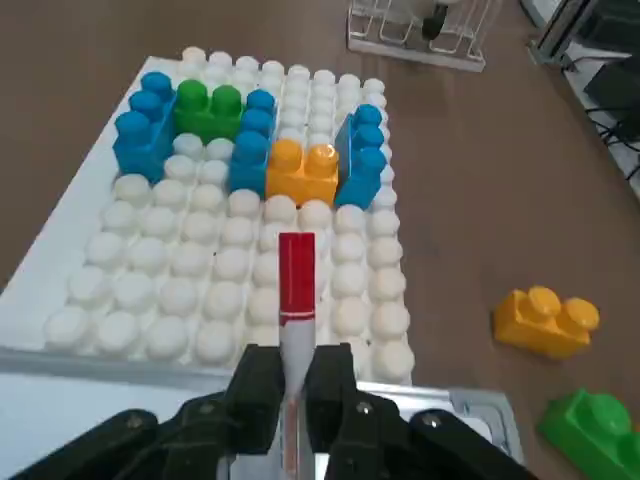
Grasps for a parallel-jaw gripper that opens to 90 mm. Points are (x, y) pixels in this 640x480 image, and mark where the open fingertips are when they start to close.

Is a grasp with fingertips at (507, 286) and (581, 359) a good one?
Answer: Yes

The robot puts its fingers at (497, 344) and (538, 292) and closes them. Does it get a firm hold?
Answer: Yes

